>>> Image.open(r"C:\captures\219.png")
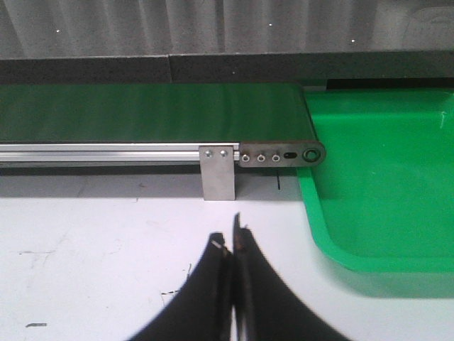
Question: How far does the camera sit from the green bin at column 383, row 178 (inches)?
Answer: 15.2 inches

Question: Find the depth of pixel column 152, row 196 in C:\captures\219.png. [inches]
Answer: 14.9 inches

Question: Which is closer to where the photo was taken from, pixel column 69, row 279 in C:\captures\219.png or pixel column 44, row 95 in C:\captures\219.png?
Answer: Pixel column 69, row 279 in C:\captures\219.png

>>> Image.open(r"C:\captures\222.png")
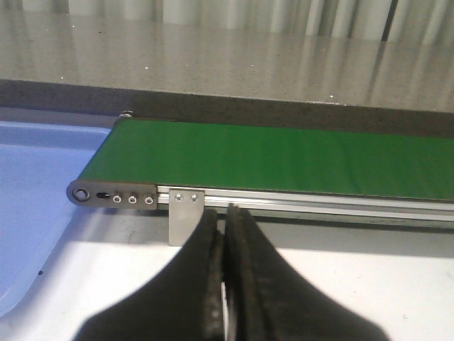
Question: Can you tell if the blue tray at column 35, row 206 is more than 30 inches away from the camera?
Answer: No

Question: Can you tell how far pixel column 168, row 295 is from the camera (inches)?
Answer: 2.7 inches

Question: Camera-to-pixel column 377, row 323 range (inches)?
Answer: 11.6 inches

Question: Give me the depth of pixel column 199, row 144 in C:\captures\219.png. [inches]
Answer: 13.2 inches

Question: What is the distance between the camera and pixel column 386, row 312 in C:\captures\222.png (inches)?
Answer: 12.0 inches

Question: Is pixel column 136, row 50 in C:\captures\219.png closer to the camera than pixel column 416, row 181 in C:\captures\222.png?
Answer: No

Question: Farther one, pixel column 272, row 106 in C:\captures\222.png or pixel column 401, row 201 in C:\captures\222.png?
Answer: Pixel column 272, row 106 in C:\captures\222.png

